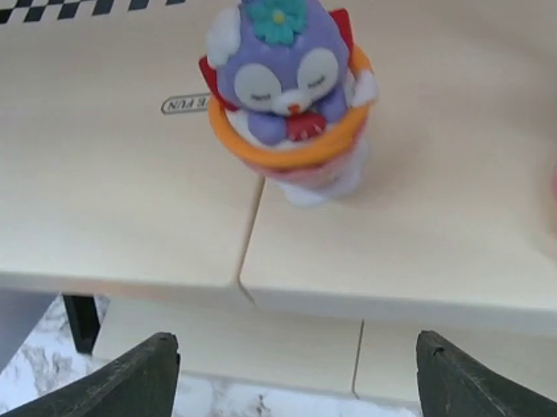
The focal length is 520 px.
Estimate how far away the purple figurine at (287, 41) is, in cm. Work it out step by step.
Actual size ≈ 3.7 cm
Edge pixels: (207, 56), (344, 32)
Size in the image = √((344 − 207)² + (56 − 32)²) = 139 px
Depth = focal length × actual size ÷ size in the image = 520 × 3.7 ÷ 139 = 13.8 cm
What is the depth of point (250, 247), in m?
0.19
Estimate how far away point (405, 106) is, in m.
0.20
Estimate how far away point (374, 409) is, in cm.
38.9
